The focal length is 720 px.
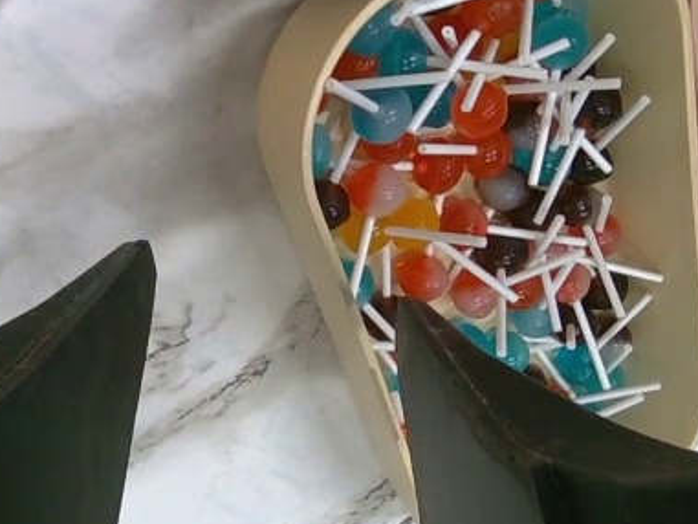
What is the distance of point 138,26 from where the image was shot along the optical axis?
162 millimetres

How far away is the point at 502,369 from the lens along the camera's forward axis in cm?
10.3

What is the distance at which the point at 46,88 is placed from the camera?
160 millimetres

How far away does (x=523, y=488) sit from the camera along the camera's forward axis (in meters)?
0.066

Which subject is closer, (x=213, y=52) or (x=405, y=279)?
(x=213, y=52)

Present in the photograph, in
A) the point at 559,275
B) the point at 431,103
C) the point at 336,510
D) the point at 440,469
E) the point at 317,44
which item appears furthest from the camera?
the point at 336,510

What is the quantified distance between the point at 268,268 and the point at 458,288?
0.057m

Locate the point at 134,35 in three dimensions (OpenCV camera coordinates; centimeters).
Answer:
(-5.0, -5.3, 16.3)

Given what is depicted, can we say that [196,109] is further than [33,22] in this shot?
Yes

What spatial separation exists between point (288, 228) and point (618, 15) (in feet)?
0.333

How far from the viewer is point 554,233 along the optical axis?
0.203m

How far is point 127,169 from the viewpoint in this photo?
175 millimetres

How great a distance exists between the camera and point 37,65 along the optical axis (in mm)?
157

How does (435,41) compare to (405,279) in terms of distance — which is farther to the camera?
(405,279)

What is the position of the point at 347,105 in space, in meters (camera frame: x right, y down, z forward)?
(-0.001, -0.038, 0.173)

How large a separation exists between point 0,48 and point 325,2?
73mm

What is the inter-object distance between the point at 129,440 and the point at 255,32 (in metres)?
0.101

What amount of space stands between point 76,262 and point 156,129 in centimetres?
4.0

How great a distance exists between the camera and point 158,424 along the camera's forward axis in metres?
0.209

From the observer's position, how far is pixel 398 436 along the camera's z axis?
0.187 metres

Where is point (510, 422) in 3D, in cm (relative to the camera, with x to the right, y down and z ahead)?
(1.8, 1.8, 8.4)

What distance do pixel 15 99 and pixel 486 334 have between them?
15.0 centimetres

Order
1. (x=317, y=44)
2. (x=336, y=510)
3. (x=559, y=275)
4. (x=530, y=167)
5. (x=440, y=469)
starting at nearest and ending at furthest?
(x=440, y=469)
(x=317, y=44)
(x=530, y=167)
(x=559, y=275)
(x=336, y=510)
